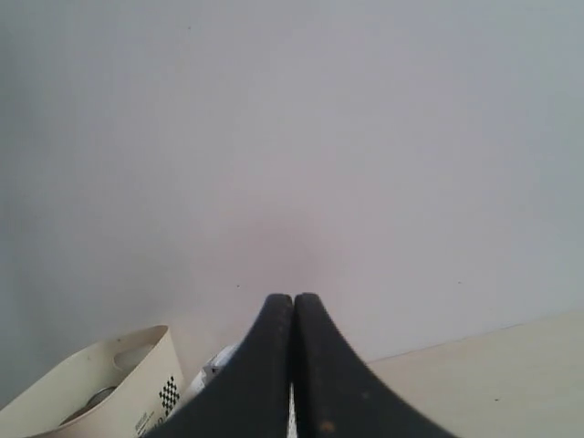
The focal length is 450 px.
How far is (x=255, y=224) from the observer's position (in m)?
0.636

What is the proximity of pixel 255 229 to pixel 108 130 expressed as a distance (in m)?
0.249

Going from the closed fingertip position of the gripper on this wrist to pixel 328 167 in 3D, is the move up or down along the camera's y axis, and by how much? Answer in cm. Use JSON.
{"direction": "up", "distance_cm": 7.9}

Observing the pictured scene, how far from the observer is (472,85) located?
561mm

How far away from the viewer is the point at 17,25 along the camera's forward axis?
622 millimetres

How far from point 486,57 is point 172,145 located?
0.421 meters

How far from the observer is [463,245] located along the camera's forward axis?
60.2 cm

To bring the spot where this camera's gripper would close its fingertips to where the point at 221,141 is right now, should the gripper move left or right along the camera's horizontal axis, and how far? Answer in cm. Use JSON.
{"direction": "left", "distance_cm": 9.6}

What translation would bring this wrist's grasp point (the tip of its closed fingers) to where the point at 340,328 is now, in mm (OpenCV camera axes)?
(71, 150, 529)

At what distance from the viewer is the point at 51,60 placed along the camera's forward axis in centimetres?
62.7

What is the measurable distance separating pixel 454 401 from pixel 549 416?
3.85 inches

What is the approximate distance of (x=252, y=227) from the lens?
25.12 inches

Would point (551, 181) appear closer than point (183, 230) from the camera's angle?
Yes

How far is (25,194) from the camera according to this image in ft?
2.211

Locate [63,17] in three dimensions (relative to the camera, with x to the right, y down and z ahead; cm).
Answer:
(-30.5, -24.7, 61.2)

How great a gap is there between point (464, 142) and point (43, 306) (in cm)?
66.6

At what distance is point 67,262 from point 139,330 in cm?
15.1

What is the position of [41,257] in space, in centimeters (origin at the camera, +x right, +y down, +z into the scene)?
(-37.9, 8.6, 69.2)

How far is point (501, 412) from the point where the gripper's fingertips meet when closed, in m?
0.448

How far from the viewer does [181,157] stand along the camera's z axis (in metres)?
0.630

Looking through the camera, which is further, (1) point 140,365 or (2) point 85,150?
(2) point 85,150

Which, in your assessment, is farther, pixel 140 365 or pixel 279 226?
pixel 279 226

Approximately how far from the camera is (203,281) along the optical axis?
66.5cm

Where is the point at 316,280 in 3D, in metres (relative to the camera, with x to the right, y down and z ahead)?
(0.037, 0.113, 0.640)
